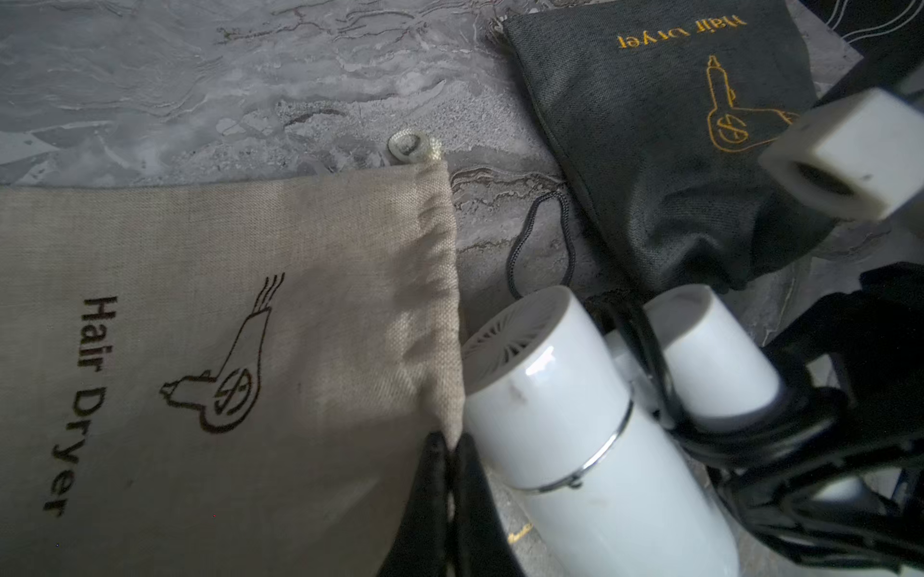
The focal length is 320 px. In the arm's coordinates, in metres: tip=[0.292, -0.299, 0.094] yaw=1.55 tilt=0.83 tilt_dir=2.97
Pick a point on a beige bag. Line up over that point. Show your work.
Beige bag: pixel (229, 345)
Where the gripper would land: (430, 430)
Error right in the picture ≈ -0.102 m
Error up in the picture ≈ 0.039 m
Picture right, in the arm's axes = (cos(yaw), sin(yaw)) = (cos(1.55), sin(1.55)) = (0.021, 1.000)
Picture up, in the arm's axes = (-sin(yaw), cos(yaw)) = (-1.000, 0.021)
Move = error right × picture right + error up × picture up = -0.102 × (0.021, 1.000) + 0.039 × (-1.000, 0.021) = (-0.041, -0.101) m
Goal = tip + move = (0.292, -0.299) + (-0.041, -0.101) = (0.251, -0.400) m
Distance to move = √((-0.041)² + (-0.101)²) = 0.109 m
Already lined up (within 0.02 m)? 0.109 ≥ 0.02, so no
